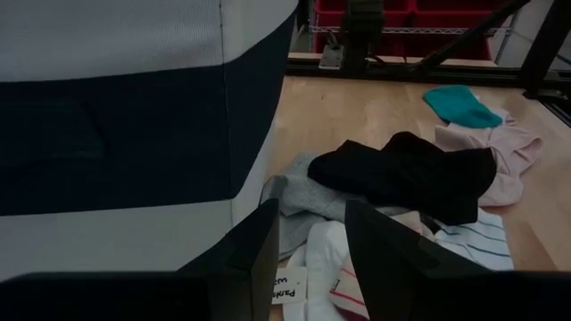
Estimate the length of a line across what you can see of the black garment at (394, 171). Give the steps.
Actual size ≈ 18.9 cm
Edges: (319, 156), (485, 190)
Apparent size = √((485 - 319)² + (190 - 156)²) = 169 px
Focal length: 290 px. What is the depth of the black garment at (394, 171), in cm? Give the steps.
Depth = focal length × actual size / apparent size = 290 × 18.9 / 169 = 32.4 cm
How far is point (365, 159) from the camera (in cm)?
35.0
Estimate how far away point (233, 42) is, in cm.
9.5
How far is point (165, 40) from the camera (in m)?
0.088
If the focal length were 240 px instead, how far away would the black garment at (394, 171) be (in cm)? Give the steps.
Depth = focal length × actual size / apparent size = 240 × 18.9 / 169 = 26.8 cm
